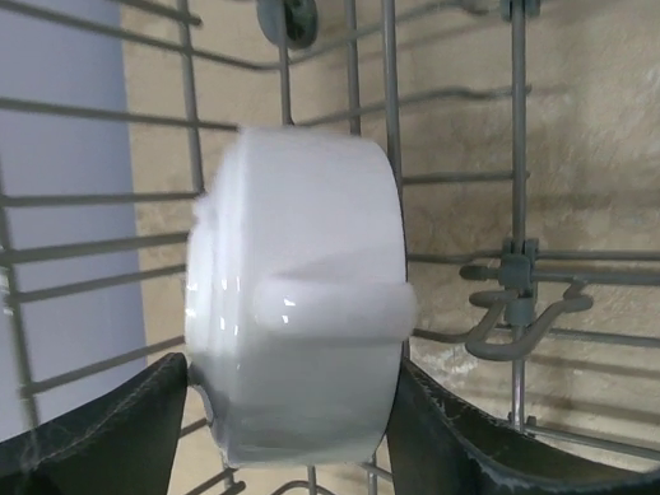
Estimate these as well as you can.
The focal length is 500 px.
<question>Looking at the picture, what's the actual width of the plain white bowl? Answer in centimetres. Return JSON.</question>
<answer>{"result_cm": 6.1}</answer>
<question>Whats the length of the plain white bowl
Answer in centimetres. Return JSON.</question>
<answer>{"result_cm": 9.1}</answer>
<question>How far is the plain white bowl from where the picture was taken? Answer in centimetres. Return JSON.</question>
<answer>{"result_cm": 10.9}</answer>
